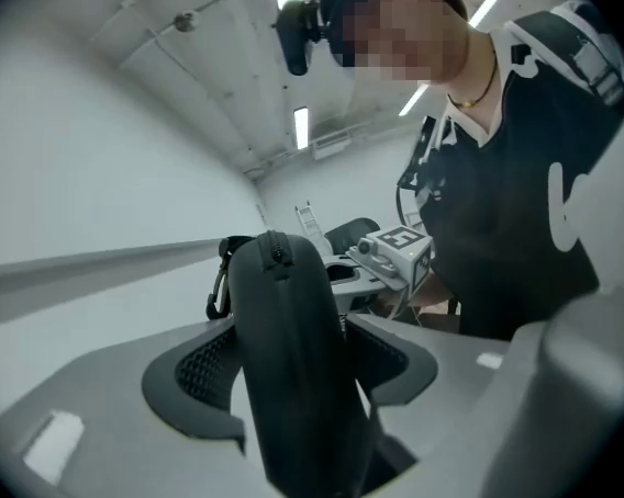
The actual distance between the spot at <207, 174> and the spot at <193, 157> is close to 28 centimeters.
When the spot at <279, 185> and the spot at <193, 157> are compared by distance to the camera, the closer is the spot at <193, 157>.
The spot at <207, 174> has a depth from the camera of 175 centimeters.
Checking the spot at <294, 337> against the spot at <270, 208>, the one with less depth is the spot at <294, 337>.
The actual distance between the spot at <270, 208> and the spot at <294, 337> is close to 410 centimeters.
